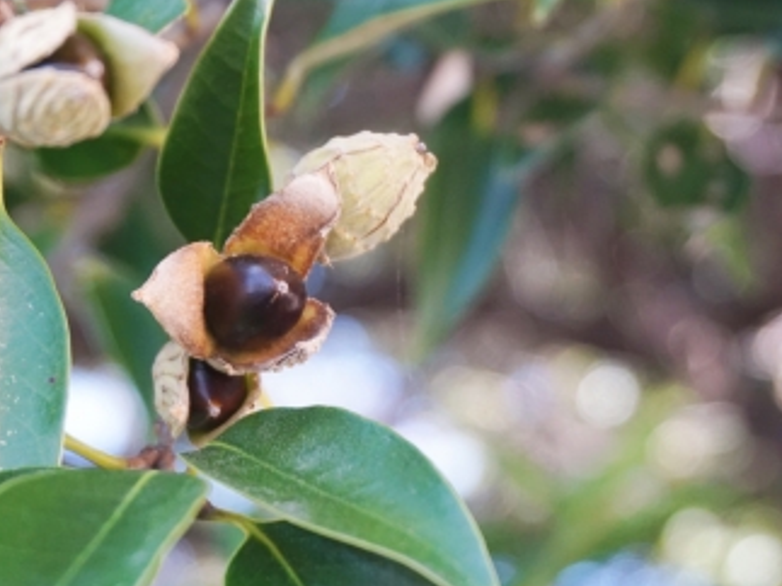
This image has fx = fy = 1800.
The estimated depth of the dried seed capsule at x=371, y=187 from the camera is 0.223 m.
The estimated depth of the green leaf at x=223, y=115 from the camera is 0.244 m.
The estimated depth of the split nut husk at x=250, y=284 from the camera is 0.216 m.
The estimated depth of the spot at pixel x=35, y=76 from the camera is 0.209 m.
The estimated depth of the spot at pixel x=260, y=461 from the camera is 0.210 m.
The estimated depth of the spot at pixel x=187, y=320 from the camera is 0.214 m.
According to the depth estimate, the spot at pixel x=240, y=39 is 0.237 m from the camera.
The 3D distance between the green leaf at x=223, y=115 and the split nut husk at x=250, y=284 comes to 0.038 m.
